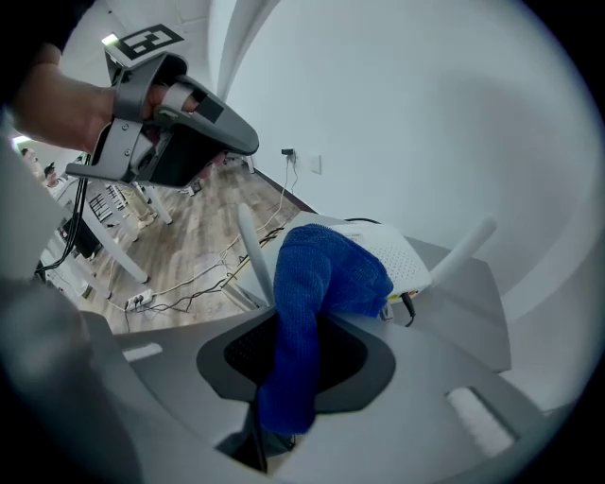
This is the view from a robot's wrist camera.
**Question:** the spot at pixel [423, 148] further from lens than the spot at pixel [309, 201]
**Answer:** No.

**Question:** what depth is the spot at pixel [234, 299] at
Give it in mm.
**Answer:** ~231 mm.

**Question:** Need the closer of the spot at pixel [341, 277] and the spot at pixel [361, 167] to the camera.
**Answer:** The spot at pixel [341, 277].

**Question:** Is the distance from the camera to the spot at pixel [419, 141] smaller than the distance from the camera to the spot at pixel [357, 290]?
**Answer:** No.

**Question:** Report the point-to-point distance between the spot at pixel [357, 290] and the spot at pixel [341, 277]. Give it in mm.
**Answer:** ~18 mm.

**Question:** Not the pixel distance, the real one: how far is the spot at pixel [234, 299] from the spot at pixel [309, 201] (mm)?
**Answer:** ~727 mm.

